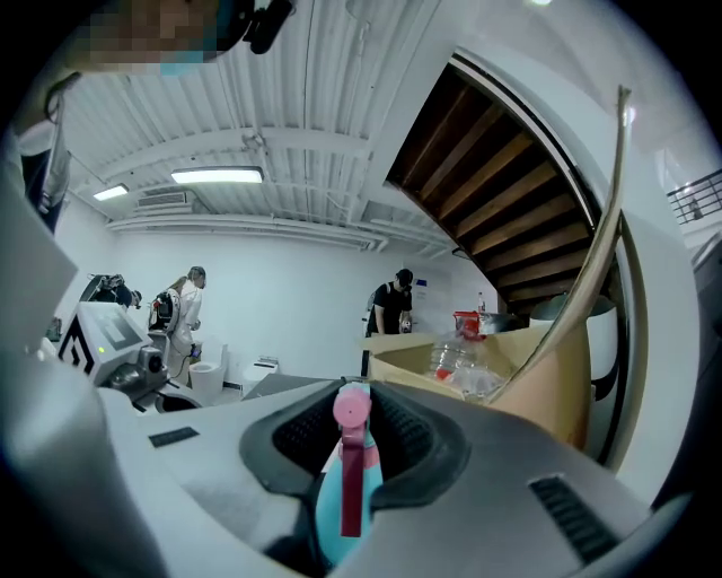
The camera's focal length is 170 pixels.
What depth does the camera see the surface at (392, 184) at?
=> Around 1.65 metres.
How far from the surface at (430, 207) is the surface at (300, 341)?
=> Around 2.42 metres.
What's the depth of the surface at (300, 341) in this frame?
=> Around 2.36 metres.
